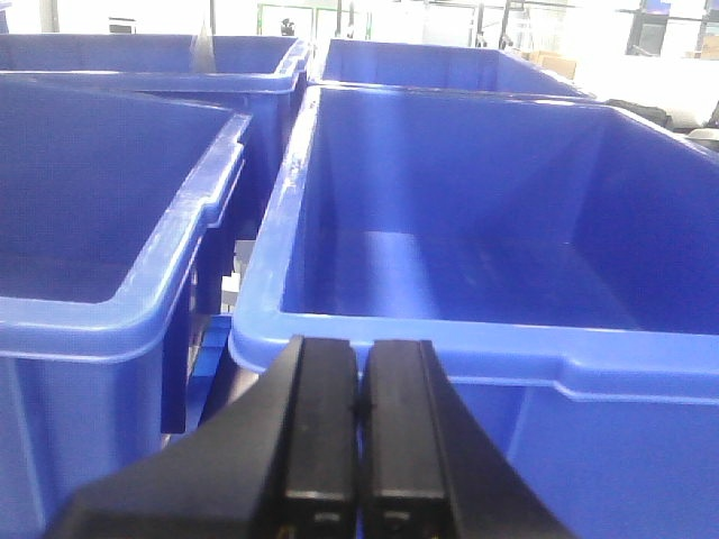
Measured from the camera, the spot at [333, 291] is 54 centimeters away.
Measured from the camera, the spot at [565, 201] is 66 centimeters away.
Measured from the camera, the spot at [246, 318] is 20 centimeters away.
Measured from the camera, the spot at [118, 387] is 21 centimeters away.
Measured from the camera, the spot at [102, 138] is 51 centimeters away.
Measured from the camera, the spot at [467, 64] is 96 centimeters away.
